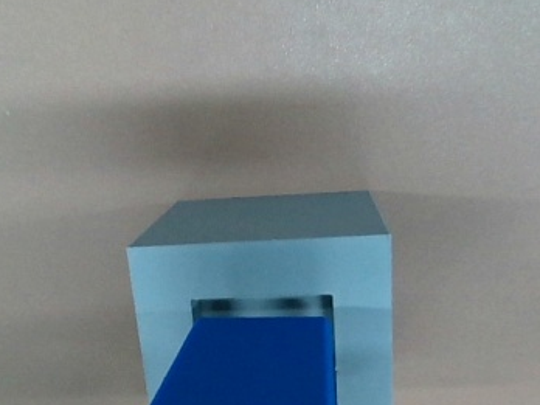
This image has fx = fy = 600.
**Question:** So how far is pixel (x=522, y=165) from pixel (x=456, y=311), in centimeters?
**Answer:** 7 cm

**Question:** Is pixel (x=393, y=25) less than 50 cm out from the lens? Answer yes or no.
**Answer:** Yes

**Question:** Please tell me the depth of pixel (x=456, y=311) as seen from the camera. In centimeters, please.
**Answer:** 29 cm

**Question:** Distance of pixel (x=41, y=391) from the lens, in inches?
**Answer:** 12 in

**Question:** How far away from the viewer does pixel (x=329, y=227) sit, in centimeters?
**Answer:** 22 cm

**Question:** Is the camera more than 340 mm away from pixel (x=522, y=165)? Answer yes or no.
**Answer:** No

